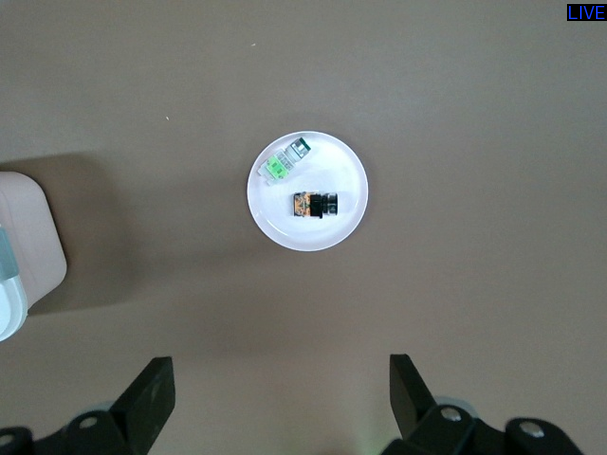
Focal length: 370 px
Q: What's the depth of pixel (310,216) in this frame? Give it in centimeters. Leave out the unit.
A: 55.5
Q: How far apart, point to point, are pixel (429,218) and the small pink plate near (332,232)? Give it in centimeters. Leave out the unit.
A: 15.5
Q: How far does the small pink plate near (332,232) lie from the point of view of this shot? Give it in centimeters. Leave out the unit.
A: 58.4
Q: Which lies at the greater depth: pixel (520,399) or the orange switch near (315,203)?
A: pixel (520,399)
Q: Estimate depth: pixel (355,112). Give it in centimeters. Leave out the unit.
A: 54.6
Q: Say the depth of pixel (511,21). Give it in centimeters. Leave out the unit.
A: 51.3
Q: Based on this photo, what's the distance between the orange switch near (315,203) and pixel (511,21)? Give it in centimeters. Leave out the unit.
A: 37.8
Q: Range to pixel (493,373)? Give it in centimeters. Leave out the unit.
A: 64.9
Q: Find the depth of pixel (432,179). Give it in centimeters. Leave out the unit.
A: 56.8
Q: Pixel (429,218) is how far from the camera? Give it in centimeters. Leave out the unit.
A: 58.3
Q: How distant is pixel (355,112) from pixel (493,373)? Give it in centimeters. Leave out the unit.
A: 51.6
